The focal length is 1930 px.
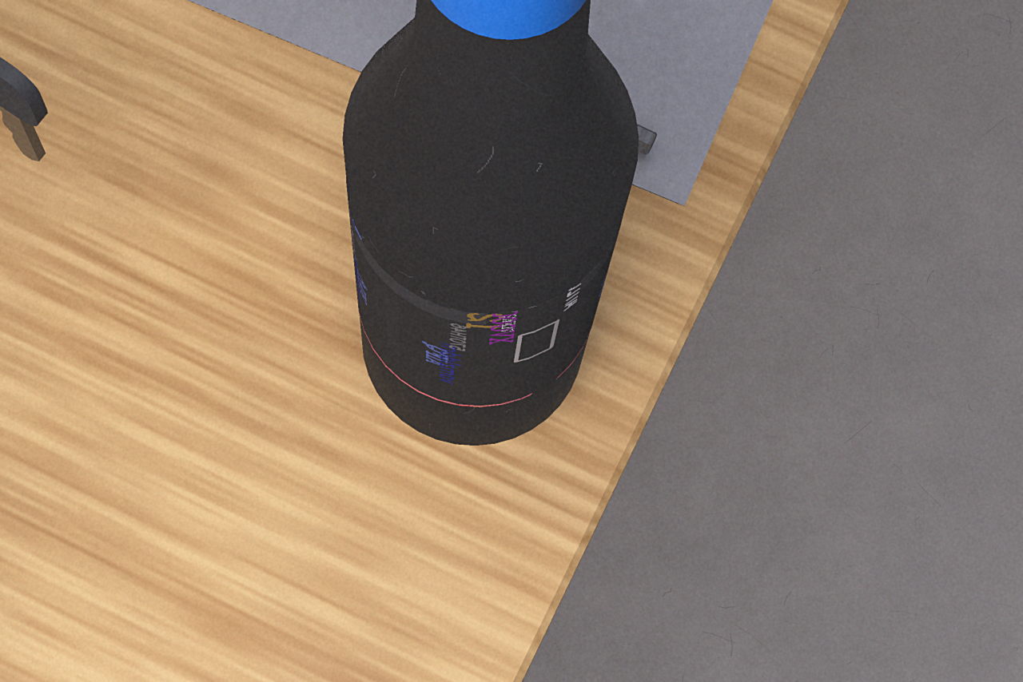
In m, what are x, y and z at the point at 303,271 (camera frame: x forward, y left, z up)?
(0.526, 0.057, 0.019)

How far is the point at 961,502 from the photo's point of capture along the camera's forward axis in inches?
51.40

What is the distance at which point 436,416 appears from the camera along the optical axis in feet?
1.612

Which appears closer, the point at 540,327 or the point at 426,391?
the point at 540,327

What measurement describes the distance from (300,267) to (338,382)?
0.113 ft

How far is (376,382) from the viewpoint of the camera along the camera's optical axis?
1.669ft

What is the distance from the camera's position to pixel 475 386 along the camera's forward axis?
18.06 inches

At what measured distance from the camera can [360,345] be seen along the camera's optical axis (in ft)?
1.710

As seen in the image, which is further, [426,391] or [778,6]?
[778,6]

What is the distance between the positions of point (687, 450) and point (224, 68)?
2.639 ft

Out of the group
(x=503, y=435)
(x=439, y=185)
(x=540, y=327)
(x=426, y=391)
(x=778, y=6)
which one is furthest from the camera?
(x=778, y=6)

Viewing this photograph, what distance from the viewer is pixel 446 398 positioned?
47.2 cm

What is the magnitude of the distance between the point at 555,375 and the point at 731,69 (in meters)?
0.125

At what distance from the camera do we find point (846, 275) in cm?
135.0

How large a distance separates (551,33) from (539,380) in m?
0.161

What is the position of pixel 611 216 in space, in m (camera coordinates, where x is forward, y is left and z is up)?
(0.386, -0.020, 0.025)

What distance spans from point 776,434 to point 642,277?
2.626 feet

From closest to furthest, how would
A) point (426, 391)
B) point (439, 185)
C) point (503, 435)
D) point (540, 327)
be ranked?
point (439, 185) → point (540, 327) → point (426, 391) → point (503, 435)

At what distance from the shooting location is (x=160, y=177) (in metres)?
0.533

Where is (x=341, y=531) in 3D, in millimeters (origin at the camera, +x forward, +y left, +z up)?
(506, 44, -50)

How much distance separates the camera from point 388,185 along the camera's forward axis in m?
0.374

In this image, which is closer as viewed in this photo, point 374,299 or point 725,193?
point 374,299

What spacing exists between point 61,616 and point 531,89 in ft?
0.757
